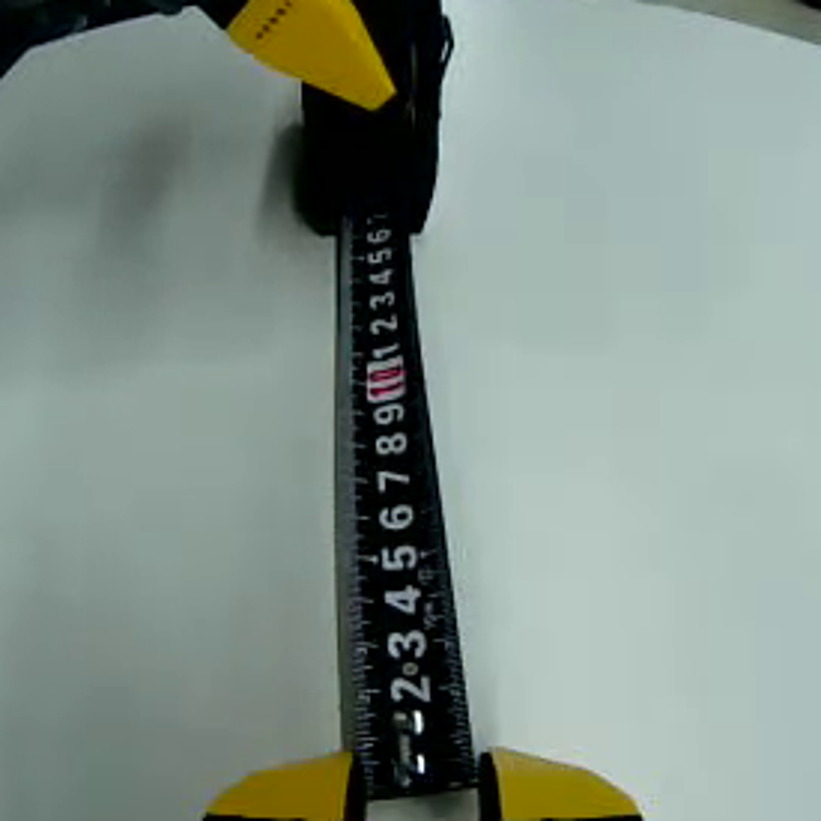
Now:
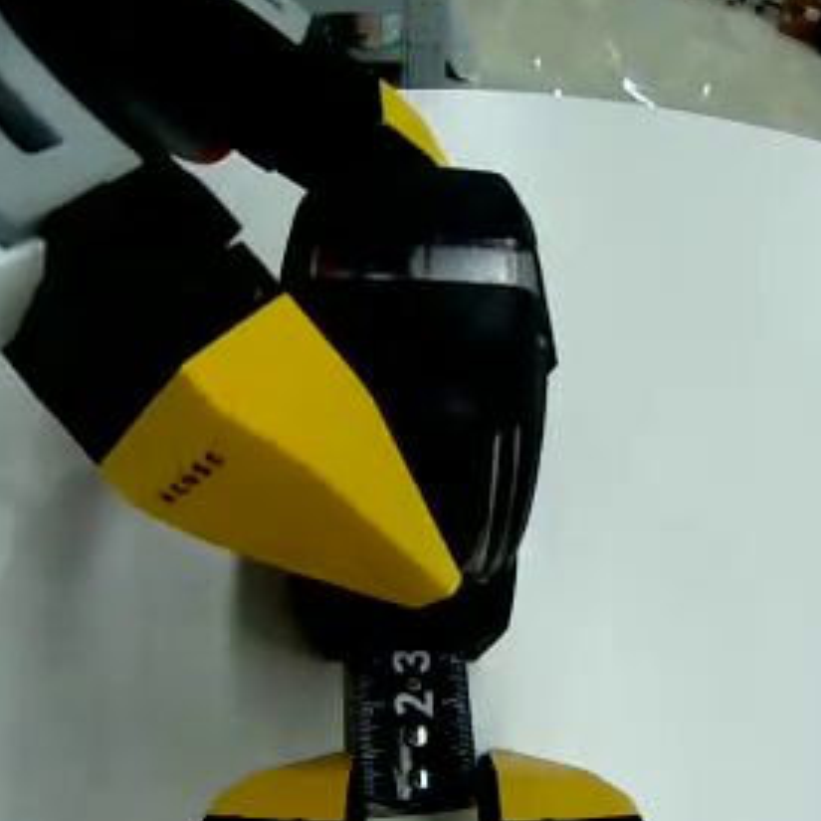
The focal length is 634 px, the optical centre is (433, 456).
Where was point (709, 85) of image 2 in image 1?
hidden
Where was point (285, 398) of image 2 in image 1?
out of view
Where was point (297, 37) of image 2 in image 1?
out of view
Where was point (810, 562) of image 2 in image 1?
[671, 218]
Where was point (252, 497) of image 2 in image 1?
[300, 29]
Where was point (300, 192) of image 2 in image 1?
hidden
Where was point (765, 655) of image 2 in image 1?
[635, 257]
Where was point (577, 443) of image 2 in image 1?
[494, 149]
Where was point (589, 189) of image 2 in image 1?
[516, 35]
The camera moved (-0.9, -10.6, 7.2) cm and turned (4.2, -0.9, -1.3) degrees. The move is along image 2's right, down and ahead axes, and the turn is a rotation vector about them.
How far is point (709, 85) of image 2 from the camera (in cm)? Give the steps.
In image 1: hidden, so can't triangulate
Depth ≈ 220.7 cm
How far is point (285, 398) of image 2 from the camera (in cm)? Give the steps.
In image 1: out of view, so can't triangulate
Depth ≈ 6.8 cm
